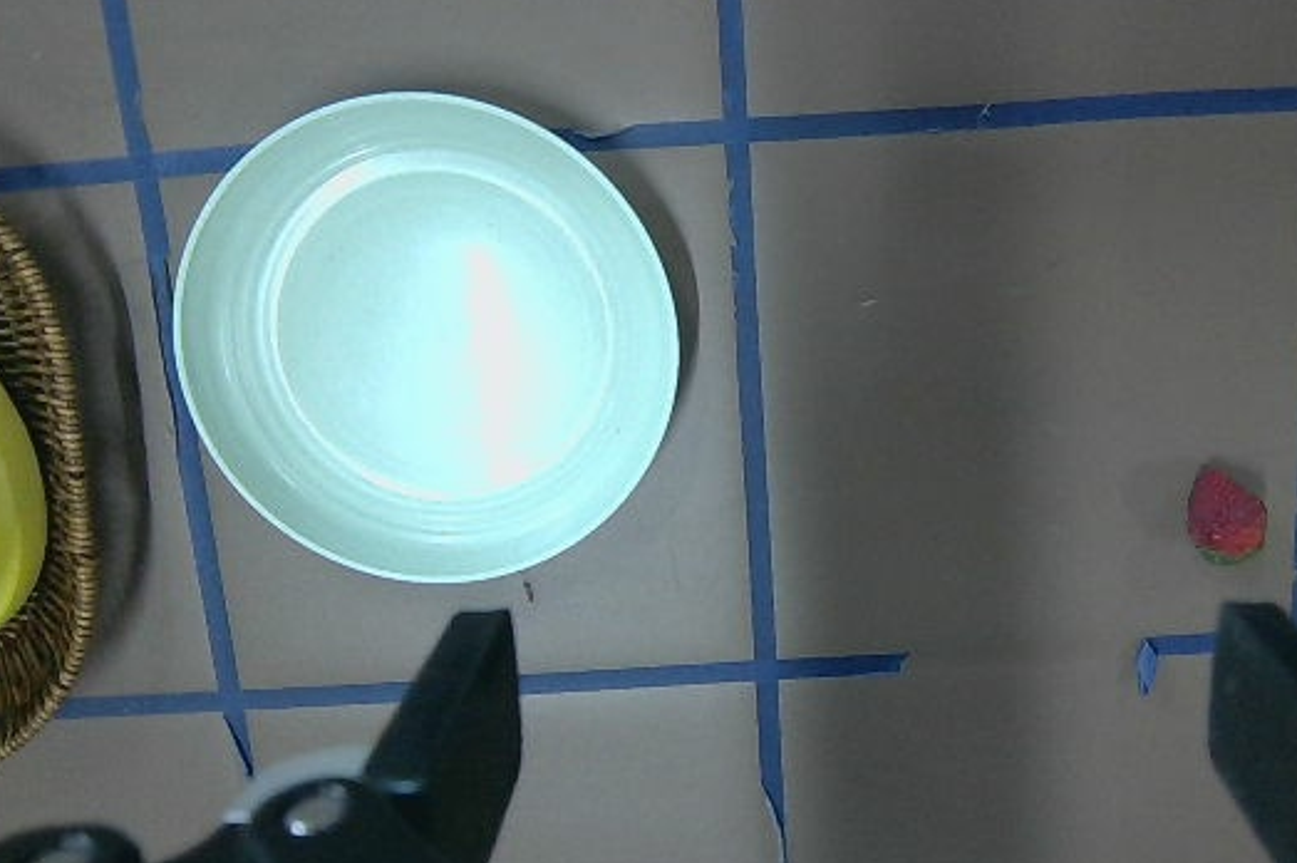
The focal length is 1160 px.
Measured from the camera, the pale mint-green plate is 474 mm away.
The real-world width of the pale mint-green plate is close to 198 mm.
